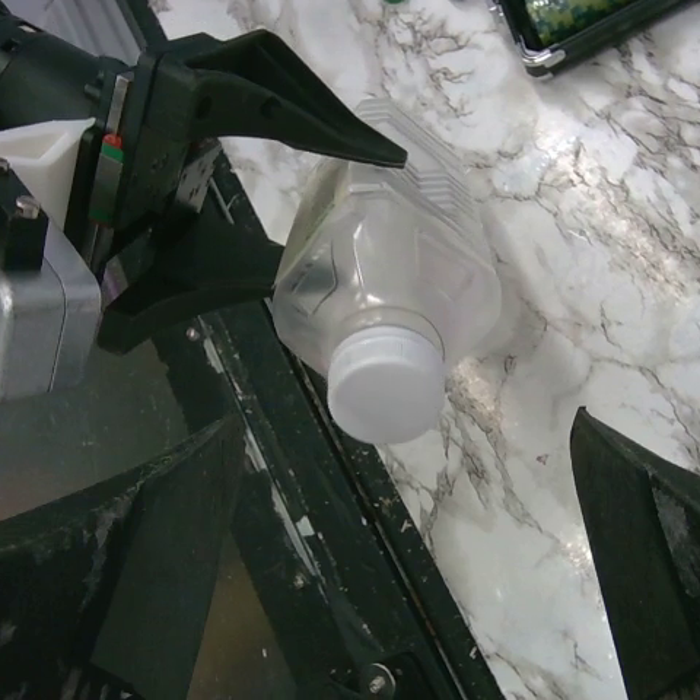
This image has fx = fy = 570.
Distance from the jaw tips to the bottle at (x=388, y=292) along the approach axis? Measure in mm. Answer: around 69 millimetres
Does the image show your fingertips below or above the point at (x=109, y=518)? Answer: above
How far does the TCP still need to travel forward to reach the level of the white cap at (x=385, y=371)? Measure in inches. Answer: around 1.3 inches
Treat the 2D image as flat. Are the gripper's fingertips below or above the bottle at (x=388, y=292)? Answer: below
